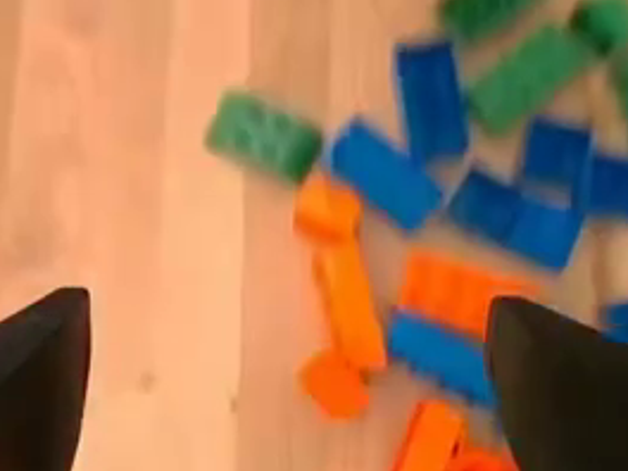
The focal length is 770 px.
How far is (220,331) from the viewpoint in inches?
16.73

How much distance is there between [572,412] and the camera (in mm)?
90

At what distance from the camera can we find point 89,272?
1.410 feet

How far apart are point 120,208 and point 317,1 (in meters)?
0.170

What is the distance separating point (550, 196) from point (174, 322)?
8.36 inches

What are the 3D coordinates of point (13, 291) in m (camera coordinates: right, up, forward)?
(-0.173, -0.032, 0.427)

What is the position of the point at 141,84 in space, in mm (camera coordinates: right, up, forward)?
(-104, 90, 450)

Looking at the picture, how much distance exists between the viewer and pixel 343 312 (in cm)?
39.7

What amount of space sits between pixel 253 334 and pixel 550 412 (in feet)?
1.109

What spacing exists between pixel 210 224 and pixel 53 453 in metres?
0.349

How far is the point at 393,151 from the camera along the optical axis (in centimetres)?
42.4

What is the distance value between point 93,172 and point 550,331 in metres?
0.382

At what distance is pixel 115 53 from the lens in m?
0.453

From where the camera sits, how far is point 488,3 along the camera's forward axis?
0.439 m

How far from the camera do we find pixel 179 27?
0.457 meters

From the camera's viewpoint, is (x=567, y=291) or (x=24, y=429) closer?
(x=24, y=429)

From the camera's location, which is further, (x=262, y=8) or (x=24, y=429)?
(x=262, y=8)

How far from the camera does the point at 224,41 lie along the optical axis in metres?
0.455

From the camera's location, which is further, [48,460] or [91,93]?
[91,93]

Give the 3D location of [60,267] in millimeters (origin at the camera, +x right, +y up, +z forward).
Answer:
(-146, -18, 430)

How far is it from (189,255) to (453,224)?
0.478 ft
